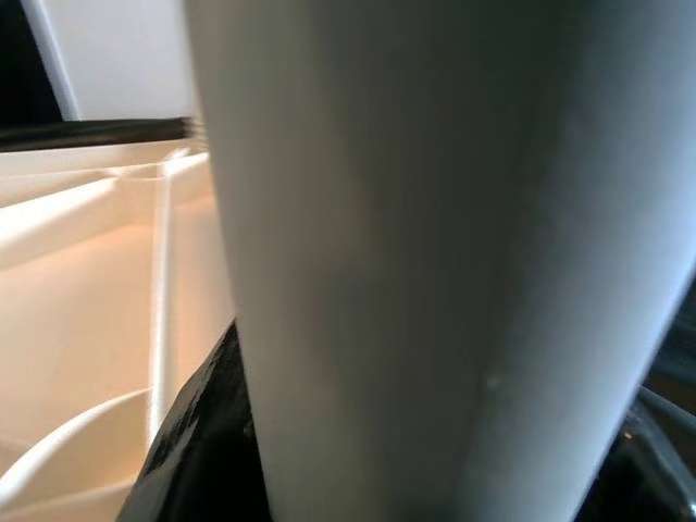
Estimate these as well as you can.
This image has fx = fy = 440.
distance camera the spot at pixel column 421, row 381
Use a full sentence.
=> The camera is separated from the spot at pixel column 421, row 381 by 0.050 metres.
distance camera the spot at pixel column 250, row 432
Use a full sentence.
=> The camera is separated from the spot at pixel column 250, row 432 by 0.061 metres.
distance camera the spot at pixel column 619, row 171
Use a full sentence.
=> The camera is separated from the spot at pixel column 619, row 171 by 0.042 metres.
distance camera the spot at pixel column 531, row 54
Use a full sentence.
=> The camera is separated from the spot at pixel column 531, row 54 by 0.037 metres.
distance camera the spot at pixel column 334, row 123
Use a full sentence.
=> The camera is separated from the spot at pixel column 334, row 123 by 0.040 metres.
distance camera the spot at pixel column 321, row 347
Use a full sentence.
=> The camera is separated from the spot at pixel column 321, row 347 by 0.051 metres.
